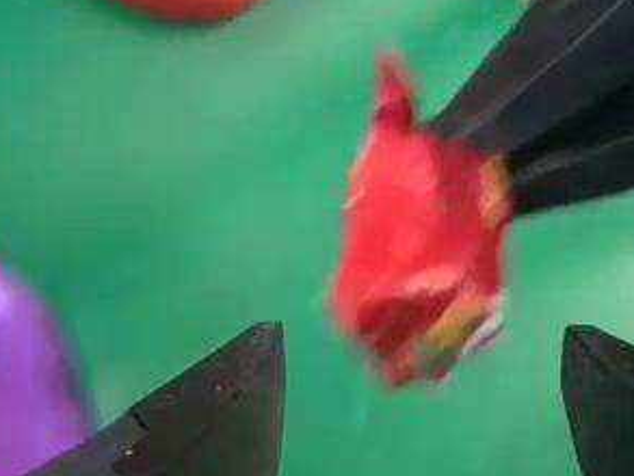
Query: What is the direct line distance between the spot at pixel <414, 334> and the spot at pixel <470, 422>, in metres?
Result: 0.297 metres
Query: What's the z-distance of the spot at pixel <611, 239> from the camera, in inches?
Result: 20.3 inches
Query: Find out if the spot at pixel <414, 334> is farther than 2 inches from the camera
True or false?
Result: true
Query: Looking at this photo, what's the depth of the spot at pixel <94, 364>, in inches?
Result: 10.9 inches
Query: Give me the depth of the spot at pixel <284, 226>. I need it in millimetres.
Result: 342 millimetres
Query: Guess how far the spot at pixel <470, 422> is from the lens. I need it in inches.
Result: 15.3 inches
